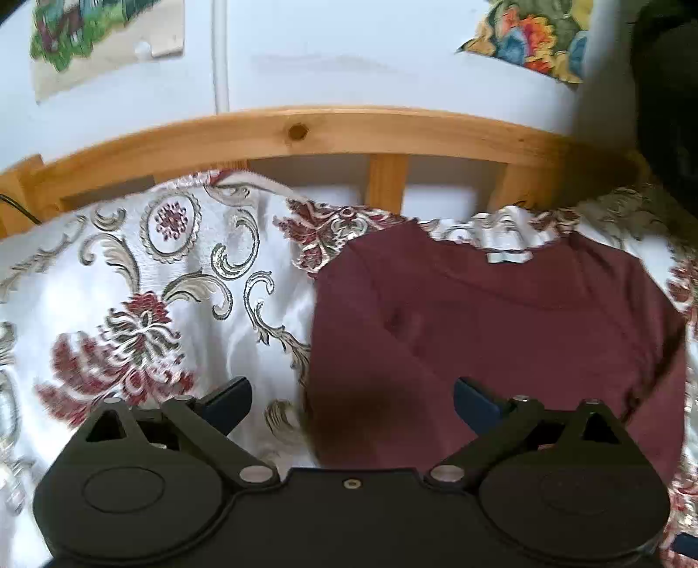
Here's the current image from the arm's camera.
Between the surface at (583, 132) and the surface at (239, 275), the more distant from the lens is the surface at (583, 132).
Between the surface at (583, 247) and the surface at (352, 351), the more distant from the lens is the surface at (583, 247).
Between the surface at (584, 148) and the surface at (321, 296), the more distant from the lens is the surface at (584, 148).
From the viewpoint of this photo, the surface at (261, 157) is 33.1 cm away.
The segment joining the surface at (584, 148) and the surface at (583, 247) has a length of 17.8 cm.
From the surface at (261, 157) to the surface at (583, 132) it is 52.4 cm.
